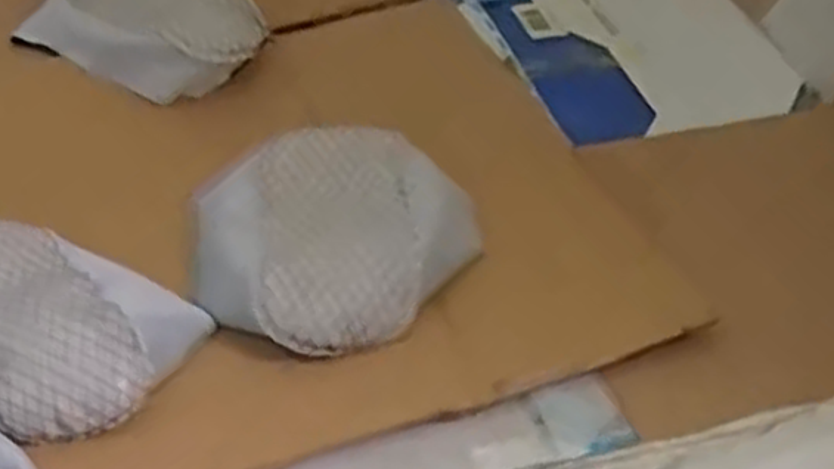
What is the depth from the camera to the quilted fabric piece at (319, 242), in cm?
98.7
